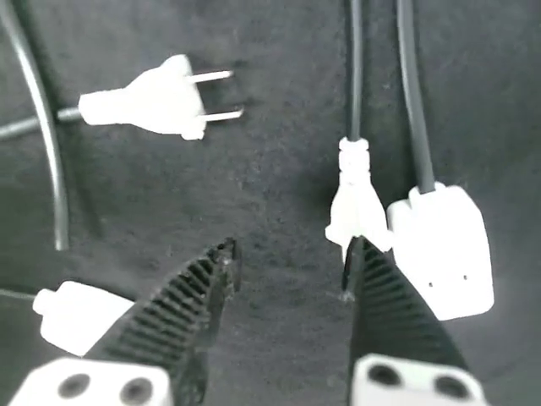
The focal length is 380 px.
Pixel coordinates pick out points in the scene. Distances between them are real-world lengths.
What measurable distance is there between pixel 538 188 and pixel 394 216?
5.3 cm

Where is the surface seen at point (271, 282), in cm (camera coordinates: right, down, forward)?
(0.3, 4.0, 17.9)

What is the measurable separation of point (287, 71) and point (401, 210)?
0.067 meters

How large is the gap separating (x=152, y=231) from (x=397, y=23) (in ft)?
0.400

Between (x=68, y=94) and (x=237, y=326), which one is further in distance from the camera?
(x=237, y=326)

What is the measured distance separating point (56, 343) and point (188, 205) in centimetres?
11.3

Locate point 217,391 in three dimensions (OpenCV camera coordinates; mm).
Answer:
(-29, 119, 236)

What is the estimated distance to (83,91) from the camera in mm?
133

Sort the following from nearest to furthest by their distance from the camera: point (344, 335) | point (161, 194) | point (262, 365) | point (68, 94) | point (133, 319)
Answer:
point (133, 319), point (68, 94), point (161, 194), point (344, 335), point (262, 365)

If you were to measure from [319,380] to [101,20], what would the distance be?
0.673 ft

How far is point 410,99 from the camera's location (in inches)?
4.98

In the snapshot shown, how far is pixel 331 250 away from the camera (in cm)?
16.5

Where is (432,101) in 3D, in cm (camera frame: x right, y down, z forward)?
(5.5, -3.2, 12.7)

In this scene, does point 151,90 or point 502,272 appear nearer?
point 151,90

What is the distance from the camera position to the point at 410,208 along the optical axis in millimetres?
143

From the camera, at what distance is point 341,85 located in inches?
4.94

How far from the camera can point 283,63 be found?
0.404 feet

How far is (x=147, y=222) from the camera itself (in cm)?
16.4

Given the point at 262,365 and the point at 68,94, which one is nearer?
the point at 68,94

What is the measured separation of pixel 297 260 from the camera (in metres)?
0.170

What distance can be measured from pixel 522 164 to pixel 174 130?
123 millimetres

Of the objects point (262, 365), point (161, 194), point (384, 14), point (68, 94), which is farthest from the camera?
point (262, 365)

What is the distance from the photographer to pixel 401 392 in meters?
0.071
